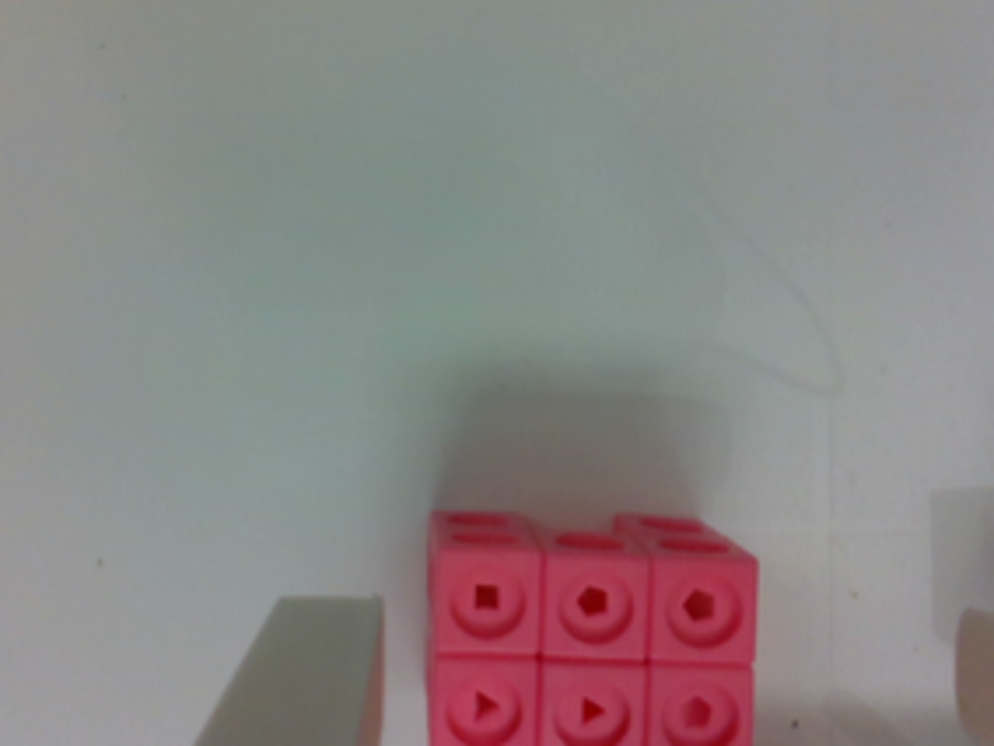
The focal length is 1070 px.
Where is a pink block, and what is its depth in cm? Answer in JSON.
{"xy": [701, 705], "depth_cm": 18.7}
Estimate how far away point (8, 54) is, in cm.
21.8
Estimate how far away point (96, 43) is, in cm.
21.9
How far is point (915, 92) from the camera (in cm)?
22.5
